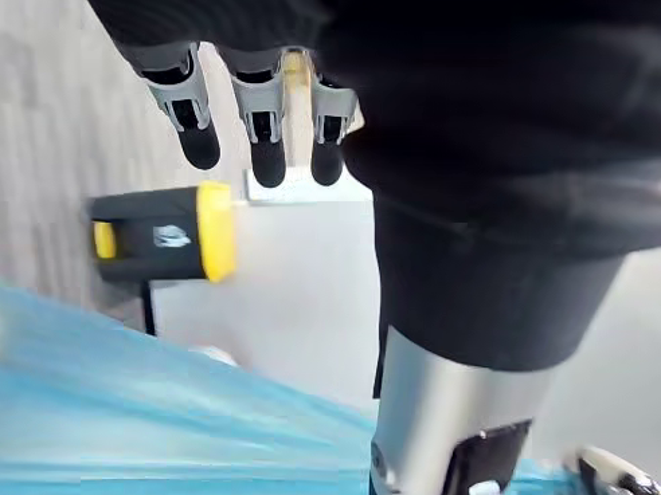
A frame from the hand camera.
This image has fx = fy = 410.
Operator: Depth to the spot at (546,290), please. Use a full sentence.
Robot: The camera sees the spot at (546,290) at a depth of 6.7 centimeters.
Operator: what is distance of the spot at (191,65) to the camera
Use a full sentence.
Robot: Looking through the camera, the spot at (191,65) is about 13.2 centimeters away.
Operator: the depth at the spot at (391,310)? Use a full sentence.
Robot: The depth of the spot at (391,310) is 8.1 centimeters.
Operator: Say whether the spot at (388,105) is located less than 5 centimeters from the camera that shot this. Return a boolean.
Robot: False
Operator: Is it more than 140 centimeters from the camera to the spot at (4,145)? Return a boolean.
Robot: False
